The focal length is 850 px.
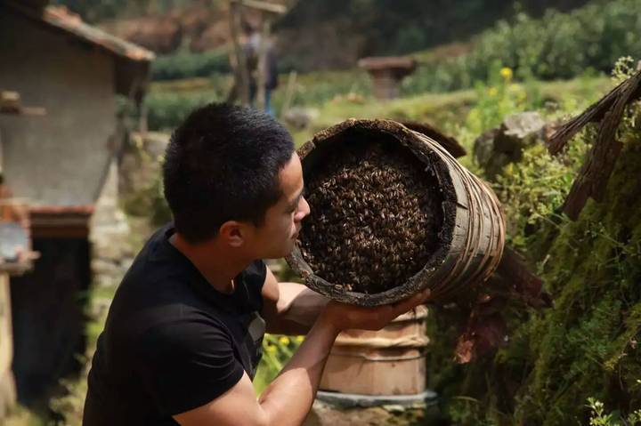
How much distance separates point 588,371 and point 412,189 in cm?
96

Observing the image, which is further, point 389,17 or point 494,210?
point 389,17

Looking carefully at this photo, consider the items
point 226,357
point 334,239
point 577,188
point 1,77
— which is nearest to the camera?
point 226,357

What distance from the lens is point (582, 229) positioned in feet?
10.6

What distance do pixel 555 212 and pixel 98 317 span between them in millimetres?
10232

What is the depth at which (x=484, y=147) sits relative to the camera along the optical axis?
179 inches

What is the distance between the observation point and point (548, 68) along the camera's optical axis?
11195 millimetres

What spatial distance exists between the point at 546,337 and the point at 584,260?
35 cm

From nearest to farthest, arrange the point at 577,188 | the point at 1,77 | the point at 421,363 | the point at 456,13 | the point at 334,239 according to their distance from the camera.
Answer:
the point at 334,239
the point at 577,188
the point at 421,363
the point at 1,77
the point at 456,13

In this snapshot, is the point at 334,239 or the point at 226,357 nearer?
the point at 226,357

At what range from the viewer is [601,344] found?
2.68 m

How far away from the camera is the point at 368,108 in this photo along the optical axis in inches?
490

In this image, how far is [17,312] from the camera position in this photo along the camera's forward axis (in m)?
14.1

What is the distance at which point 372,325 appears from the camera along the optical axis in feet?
7.66

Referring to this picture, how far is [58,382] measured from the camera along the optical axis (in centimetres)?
1428

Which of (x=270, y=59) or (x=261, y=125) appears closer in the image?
(x=261, y=125)

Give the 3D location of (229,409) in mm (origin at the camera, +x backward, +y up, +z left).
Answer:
(-2051, -475, 220)

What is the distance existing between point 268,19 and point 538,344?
8242 mm

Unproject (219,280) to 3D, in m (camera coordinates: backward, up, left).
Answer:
(-2.28, -0.18, 0.27)

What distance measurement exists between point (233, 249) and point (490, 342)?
114 centimetres

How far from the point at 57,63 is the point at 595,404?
11638mm

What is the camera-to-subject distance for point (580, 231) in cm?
324

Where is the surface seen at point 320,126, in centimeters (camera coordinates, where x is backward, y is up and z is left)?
(-1163, 118, 1)
